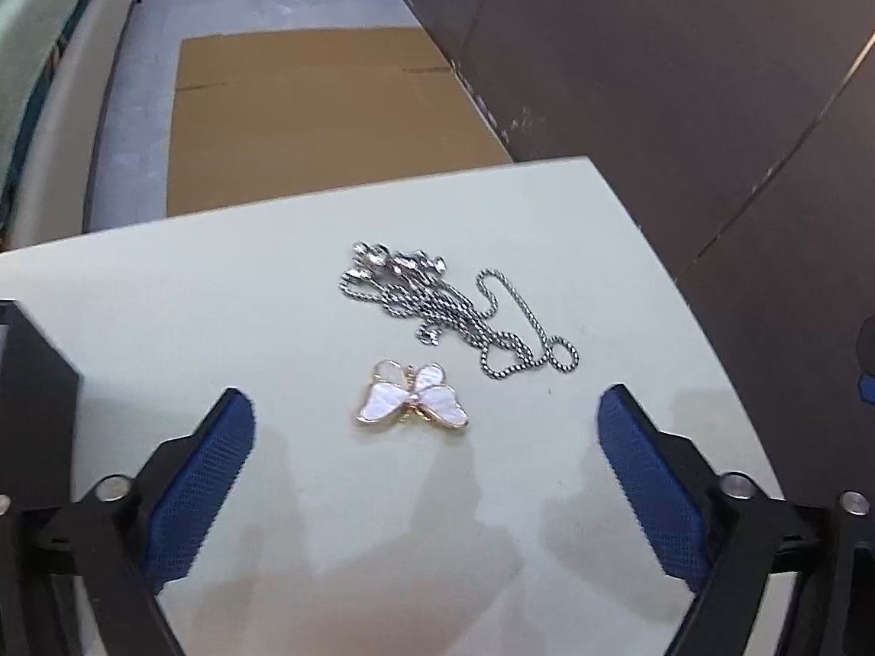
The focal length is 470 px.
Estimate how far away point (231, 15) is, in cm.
113.2
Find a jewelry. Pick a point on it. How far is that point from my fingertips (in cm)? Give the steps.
Where the fingertips would meet: pixel (422, 387), depth ~ 13.1 cm
Jewelry: pixel (408, 286), depth ~ 20.4 cm
Ahead = object depth - fingertip depth = 20.4 - 13.1 = 7.3 cm
Right of the fingertips ~ -0.6 cm
Down from the fingertips ~ -2.5 cm
Total distance = sqrt(ahead**2 + right**2 + down**2) = sqrt(7.3**2 + (-0.6)**2 + (-2.5)**2) = 7.7 cm
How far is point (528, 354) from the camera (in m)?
0.20
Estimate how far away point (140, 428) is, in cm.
14.7
